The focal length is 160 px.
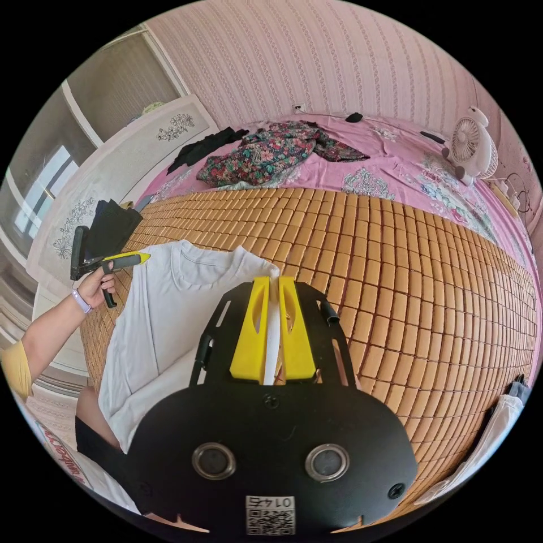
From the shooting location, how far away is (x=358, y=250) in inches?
9.03

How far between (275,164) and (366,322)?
44.7 cm

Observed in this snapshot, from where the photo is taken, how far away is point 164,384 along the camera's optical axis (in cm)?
20.7

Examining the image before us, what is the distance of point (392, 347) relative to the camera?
15.6 cm

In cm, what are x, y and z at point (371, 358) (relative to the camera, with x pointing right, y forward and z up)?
(12.8, 15.9, -10.4)

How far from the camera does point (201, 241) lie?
35.4 cm

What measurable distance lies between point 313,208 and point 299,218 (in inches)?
1.50

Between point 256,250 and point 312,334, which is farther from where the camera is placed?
point 256,250

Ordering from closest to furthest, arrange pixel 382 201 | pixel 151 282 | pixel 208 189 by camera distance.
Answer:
pixel 382 201, pixel 151 282, pixel 208 189

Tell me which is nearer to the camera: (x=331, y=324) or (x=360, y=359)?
(x=331, y=324)

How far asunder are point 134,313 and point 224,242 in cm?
29.4

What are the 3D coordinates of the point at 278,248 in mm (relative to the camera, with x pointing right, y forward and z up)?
(15, 279, 49)

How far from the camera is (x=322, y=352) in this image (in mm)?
64

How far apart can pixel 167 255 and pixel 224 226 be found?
169mm

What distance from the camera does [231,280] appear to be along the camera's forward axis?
0.260 metres

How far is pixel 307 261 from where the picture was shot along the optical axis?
24.8cm

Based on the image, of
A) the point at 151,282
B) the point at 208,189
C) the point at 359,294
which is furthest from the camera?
the point at 208,189

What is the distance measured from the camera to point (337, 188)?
309mm

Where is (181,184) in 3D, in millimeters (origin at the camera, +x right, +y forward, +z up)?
(-444, 648, 461)

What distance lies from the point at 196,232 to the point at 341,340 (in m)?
0.407

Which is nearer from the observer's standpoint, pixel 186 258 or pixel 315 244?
pixel 315 244

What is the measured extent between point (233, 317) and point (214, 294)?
19.9cm

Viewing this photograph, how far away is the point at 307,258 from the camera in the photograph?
250 mm
